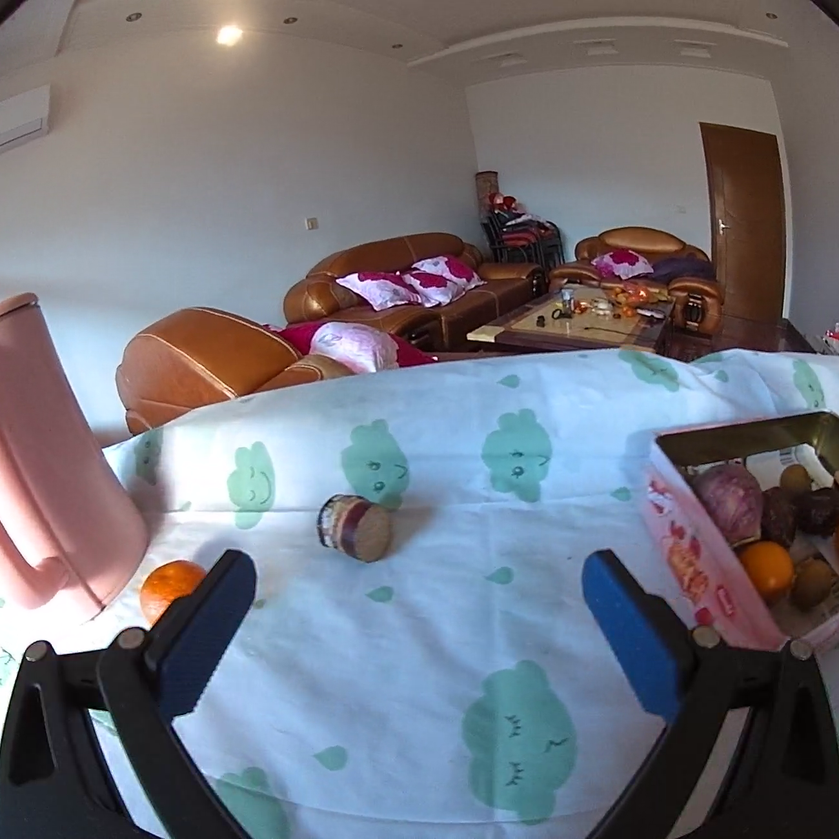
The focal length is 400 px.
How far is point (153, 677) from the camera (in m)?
0.05
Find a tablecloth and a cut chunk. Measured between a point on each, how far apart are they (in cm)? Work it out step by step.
Tablecloth: at (429, 646), depth ≈ 16.6 cm
Cut chunk: at (355, 526), depth ≈ 20.4 cm
Difference across the image ≈ 6.3 cm
Depth difference = 20.4 - 16.6 = 3.8 cm
Distance = √(difference across the image² + depth difference²) = √(6.3² + 3.8²) = 7.4 cm
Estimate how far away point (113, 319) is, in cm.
158.1
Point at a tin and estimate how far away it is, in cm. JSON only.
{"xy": [687, 575], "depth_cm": 15.3}
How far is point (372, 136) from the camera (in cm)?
260.1
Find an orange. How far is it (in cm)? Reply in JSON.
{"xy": [169, 585], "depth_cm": 16.9}
